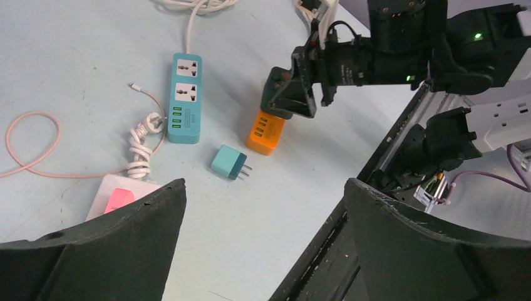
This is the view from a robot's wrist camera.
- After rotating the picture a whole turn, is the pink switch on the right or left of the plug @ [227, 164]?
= left
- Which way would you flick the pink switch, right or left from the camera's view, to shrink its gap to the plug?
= right
